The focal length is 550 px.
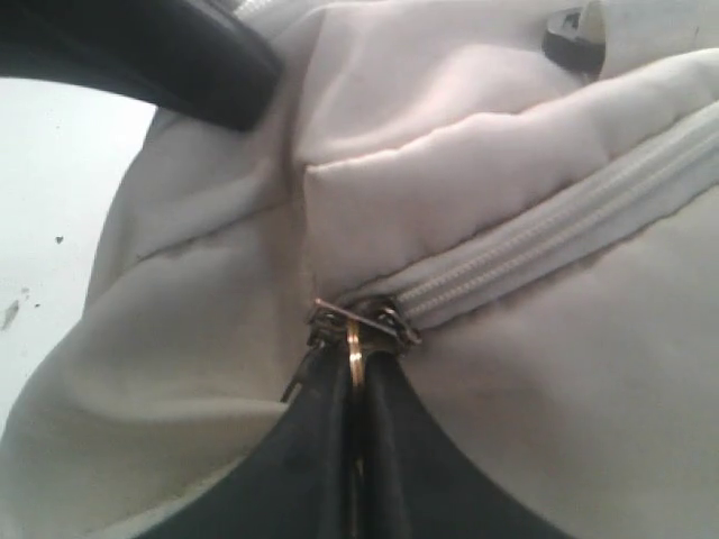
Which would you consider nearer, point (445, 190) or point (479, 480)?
point (479, 480)

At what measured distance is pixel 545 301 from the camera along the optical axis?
125 millimetres

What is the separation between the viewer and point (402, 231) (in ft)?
0.414

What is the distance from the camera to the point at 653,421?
0.407 ft

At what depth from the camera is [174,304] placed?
0.460ft

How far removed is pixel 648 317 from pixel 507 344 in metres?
0.033

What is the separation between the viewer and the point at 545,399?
4.86 inches

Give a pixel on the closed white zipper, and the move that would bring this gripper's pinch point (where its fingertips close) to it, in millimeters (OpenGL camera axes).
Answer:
[528, 241], offset (38, 32, -3)

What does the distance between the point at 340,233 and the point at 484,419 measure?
0.175 feet

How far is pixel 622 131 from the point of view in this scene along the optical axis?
12.9 cm

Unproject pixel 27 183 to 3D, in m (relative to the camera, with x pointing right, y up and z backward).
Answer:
(-0.203, 0.037, -0.344)

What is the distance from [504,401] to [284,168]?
0.078 m

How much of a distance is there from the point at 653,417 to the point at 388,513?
0.282 ft

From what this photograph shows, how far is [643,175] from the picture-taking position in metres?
0.125

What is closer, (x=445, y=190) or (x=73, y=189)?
(x=445, y=190)

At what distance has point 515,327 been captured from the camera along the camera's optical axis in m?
0.124

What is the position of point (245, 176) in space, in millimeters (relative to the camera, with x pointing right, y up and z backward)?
(-29, 18, -144)
